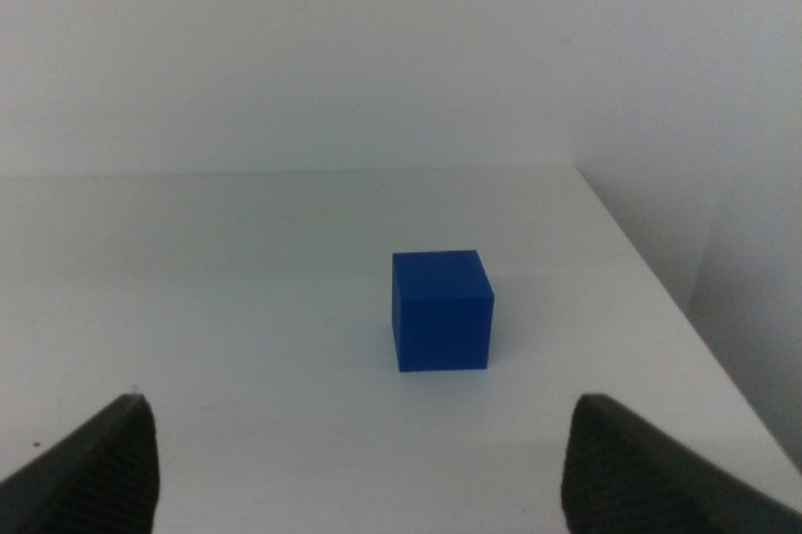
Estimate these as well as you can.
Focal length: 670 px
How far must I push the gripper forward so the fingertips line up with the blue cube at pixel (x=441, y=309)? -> 0.230 metres.
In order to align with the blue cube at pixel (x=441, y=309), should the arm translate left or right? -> Right.
